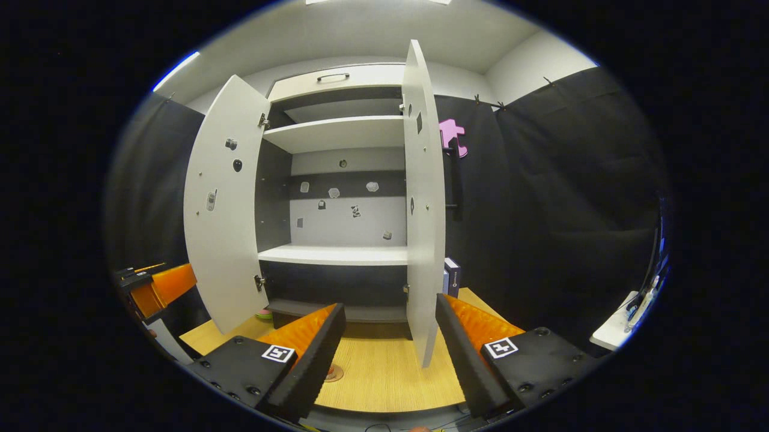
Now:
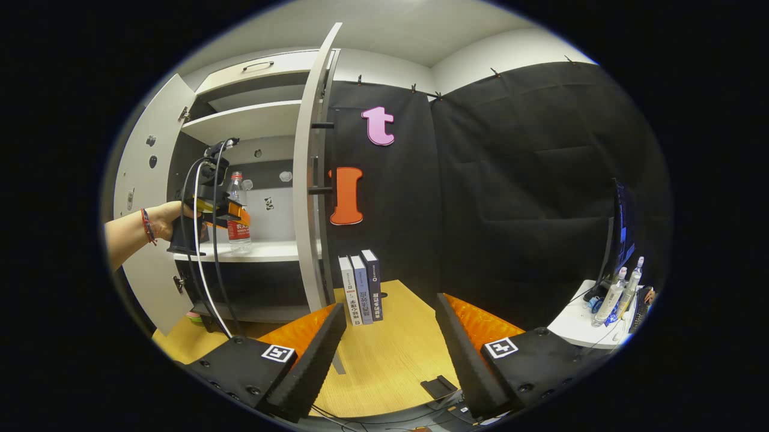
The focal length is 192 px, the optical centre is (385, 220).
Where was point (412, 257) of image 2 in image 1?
[484, 266]
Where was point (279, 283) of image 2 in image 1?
[355, 285]
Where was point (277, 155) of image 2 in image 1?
[362, 166]
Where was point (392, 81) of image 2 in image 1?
[453, 92]
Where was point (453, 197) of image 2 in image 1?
[524, 208]
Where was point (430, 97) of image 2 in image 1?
[494, 107]
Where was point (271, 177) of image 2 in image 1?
[358, 186]
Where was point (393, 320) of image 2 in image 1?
hidden
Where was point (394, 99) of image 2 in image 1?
[461, 111]
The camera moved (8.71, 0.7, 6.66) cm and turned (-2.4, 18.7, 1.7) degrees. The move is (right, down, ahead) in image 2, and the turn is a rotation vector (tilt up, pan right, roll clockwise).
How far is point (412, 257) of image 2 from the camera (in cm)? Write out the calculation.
Same point in image 1: (484, 266)
Lens distortion: too large to triangulate
Estimated depth ≈ 110.9 cm
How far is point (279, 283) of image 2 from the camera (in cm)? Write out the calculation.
Same point in image 1: (355, 285)
Lens distortion: too large to triangulate
Estimated depth ≈ 67.7 cm
